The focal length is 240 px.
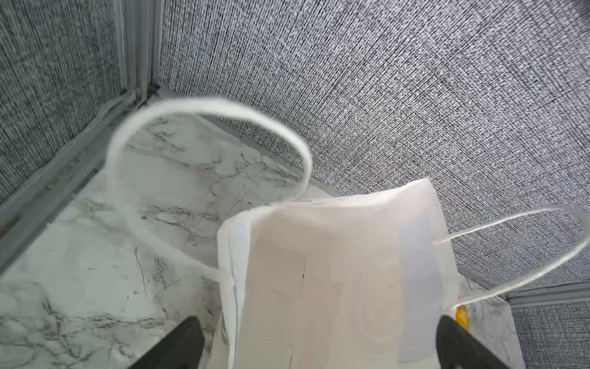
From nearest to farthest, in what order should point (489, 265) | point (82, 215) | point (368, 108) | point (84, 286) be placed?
point (84, 286)
point (82, 215)
point (368, 108)
point (489, 265)

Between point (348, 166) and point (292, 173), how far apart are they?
12.6 centimetres

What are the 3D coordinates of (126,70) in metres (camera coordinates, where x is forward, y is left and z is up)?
(0.428, 0.274, 0.175)

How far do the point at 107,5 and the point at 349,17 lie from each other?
31.7 cm

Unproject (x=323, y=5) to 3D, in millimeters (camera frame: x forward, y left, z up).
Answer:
(323, -41, 222)

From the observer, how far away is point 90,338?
27.6cm

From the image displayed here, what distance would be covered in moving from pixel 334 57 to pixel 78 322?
17.66 inches

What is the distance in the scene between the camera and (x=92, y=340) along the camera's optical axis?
0.276 metres

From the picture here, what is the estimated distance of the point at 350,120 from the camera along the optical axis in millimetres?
442

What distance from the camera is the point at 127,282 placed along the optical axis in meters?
0.311

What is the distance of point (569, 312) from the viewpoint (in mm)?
622

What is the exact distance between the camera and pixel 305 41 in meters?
0.363

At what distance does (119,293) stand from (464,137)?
0.563 meters

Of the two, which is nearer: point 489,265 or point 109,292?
point 109,292

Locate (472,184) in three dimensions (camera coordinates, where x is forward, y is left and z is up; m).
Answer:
(0.475, -0.380, 0.000)

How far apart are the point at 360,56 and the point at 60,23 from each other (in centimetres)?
36.0

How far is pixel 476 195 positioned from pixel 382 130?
0.883 feet

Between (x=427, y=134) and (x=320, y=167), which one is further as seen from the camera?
(x=320, y=167)

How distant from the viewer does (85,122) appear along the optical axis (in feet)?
1.369

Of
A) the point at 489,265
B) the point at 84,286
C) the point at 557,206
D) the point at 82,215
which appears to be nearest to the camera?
the point at 84,286

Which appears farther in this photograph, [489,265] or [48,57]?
[489,265]

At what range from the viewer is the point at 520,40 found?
0.286 metres

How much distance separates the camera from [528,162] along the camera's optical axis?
40.4cm
